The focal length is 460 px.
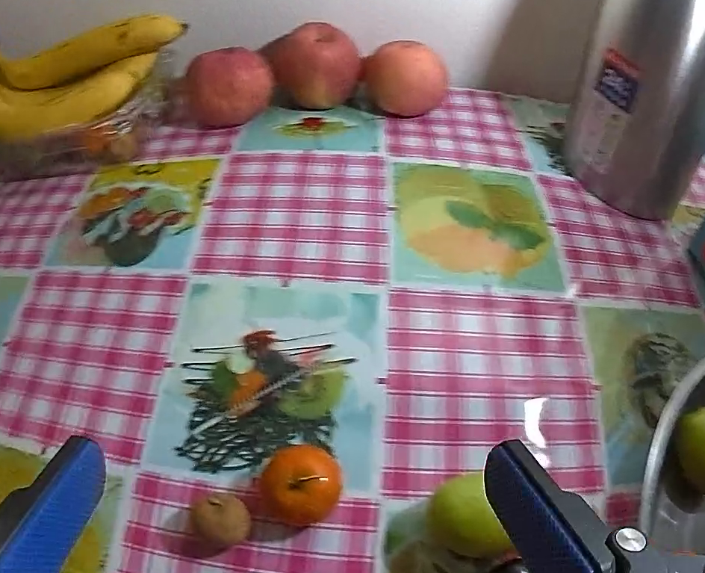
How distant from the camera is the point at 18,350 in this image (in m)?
0.239

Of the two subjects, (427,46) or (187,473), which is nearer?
(187,473)

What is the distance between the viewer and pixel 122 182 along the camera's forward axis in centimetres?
33.3

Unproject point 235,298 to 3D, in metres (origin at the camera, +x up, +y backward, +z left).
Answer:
(-0.007, -0.268, 0.070)

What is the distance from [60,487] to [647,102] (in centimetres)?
37.3

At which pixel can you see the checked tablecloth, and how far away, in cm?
[299,211], 30.7 cm

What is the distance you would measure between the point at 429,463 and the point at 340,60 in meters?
0.319

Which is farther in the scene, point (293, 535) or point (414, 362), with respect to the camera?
point (414, 362)

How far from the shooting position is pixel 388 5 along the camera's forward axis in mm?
367

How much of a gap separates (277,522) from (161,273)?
17.1 centimetres

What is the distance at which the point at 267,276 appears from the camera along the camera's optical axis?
0.908 ft

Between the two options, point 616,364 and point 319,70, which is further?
point 319,70

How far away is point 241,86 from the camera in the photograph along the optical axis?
34.6 cm

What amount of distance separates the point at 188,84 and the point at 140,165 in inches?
3.21

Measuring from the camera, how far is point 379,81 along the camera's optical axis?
0.364 metres

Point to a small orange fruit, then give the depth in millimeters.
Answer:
(300, 484), 179 millimeters

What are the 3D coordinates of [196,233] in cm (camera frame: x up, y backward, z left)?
(3.7, -29.6, 10.5)

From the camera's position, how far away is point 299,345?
0.251 metres

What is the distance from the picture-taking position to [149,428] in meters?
0.218
